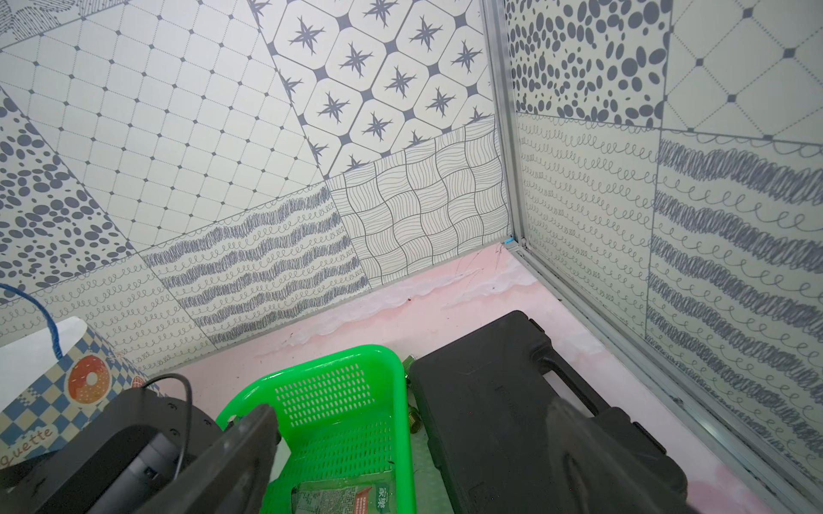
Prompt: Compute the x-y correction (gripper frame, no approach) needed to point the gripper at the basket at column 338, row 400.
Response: left by 10.4 cm, down by 28.6 cm

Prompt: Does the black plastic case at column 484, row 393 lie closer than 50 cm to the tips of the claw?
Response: yes

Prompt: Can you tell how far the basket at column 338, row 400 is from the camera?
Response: 42.5 cm

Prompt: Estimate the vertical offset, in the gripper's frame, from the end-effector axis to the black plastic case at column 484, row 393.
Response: down by 20.1 cm

